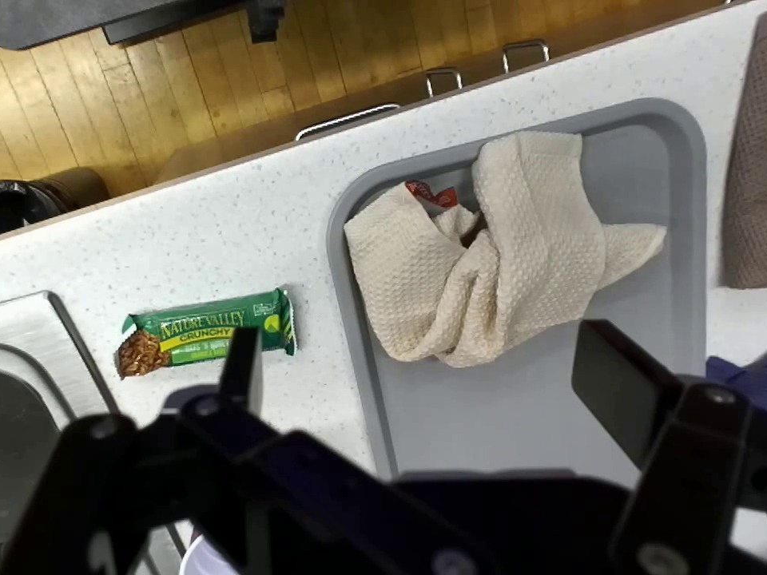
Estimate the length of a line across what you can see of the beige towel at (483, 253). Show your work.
Physical size ~ 18.2 cm
Edge pixels: (365, 311), (587, 203)
Size in pixels = sqrt((587 - 365)**2 + (311 - 203)**2) = 247 px
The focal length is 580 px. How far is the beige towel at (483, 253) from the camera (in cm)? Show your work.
Distance = focal length * physical size / size in pixels = 580 * 18.2 / 247 = 42.7 cm
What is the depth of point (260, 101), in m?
1.256
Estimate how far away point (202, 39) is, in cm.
120.0
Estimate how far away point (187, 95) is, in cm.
122.9
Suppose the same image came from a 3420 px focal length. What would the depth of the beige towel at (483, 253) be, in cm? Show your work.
Distance = focal length * physical size / size in pixels = 3420 * 18.2 / 247 = 252.0 cm
